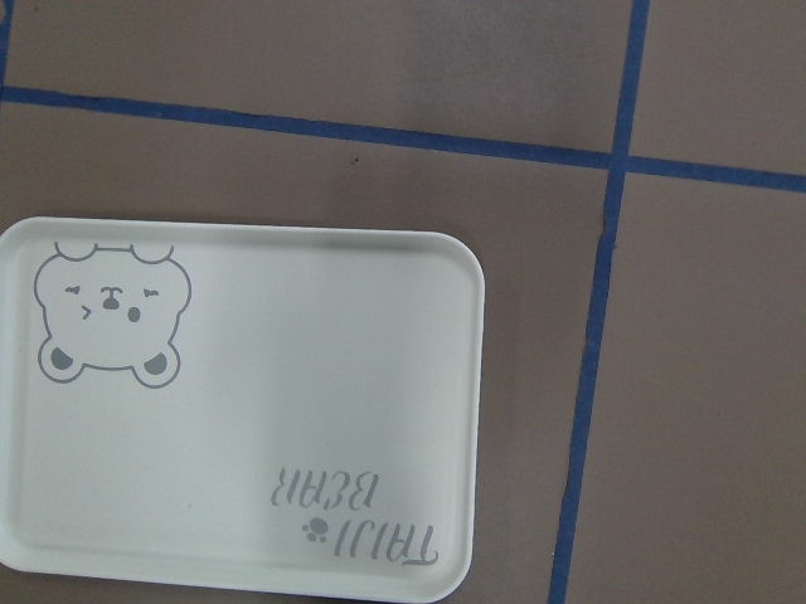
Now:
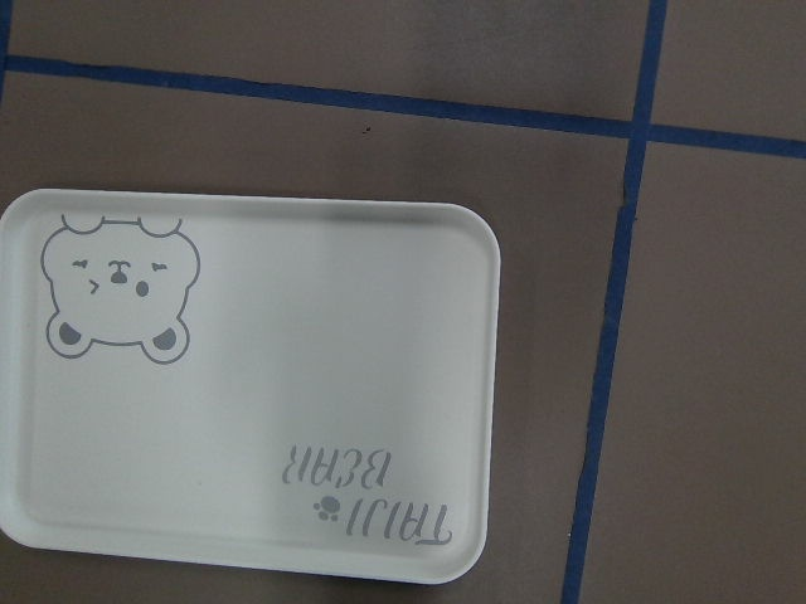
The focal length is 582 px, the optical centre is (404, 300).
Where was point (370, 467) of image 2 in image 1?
[358, 489]
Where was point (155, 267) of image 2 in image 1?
[147, 293]
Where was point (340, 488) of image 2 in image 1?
[328, 510]
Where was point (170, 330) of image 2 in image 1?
[161, 355]
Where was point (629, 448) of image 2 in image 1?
[610, 469]
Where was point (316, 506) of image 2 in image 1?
[305, 527]
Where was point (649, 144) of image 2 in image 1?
[627, 174]
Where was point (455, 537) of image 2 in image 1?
[441, 558]
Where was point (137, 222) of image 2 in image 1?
[130, 249]
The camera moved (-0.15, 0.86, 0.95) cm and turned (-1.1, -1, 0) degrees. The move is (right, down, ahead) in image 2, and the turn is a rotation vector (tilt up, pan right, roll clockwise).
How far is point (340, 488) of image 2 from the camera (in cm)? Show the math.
Same point in image 1: (328, 510)
Lens distortion: small
Without the rotation = (328, 510) rotated by (1.1, 1, 0) degrees = (339, 497)
Shift in y = 497 - 488 = 9 px, too small to triangulate
Depth ≈ 35.5 cm
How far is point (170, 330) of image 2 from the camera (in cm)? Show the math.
Same point in image 1: (161, 355)
Lens distortion: small
Without the rotation = (161, 355) rotated by (1.1, 1, 0) degrees = (173, 343)
Shift in y = 343 - 330 = 13 px
Pixels from centre = 343 - 300 = 43 px
Depth = (focal length × move down - pixels from centre × move ahead) / shift = (582 × 0.86 - 43 × 0.95) / 13 = (500.52 - 40.85) / 13 = 459.67 / 13 = 35.4 cm
